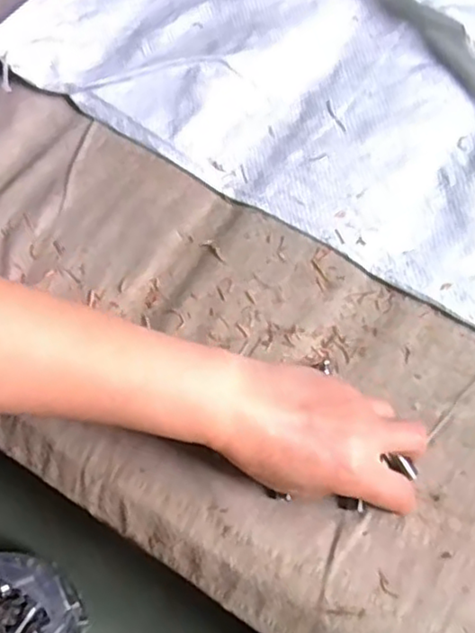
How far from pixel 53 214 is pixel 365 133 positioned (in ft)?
0.80

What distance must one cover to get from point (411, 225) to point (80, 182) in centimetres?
24.9

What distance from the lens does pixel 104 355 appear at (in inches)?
11.73

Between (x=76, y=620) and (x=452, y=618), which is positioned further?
(x=76, y=620)

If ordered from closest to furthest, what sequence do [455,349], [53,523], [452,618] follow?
[452,618] → [455,349] → [53,523]

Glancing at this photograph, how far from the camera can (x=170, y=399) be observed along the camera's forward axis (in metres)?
0.32

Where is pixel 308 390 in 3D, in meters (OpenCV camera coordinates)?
(0.038, 0.041, 0.359)

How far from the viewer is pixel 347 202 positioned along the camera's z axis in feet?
1.63

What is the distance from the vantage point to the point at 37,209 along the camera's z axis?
506 mm

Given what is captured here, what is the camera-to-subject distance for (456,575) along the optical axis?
38.5 centimetres

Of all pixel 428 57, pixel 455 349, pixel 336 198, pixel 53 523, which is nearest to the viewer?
pixel 455 349

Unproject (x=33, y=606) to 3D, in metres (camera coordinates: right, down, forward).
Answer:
(-0.178, 0.254, 0.562)

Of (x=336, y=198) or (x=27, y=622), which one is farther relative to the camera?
(x=27, y=622)

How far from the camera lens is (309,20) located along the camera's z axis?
1.853 feet

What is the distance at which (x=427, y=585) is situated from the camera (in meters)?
0.38

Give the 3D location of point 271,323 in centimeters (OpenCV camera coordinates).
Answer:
(2.3, 0.6, 45.8)

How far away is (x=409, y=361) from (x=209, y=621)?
1.241ft

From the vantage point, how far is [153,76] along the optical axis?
0.55m

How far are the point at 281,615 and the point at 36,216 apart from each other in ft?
1.08

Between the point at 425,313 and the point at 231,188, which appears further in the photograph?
the point at 231,188

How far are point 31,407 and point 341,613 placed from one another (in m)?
0.22

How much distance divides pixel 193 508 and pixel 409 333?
0.610 ft

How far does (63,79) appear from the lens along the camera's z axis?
0.55 meters
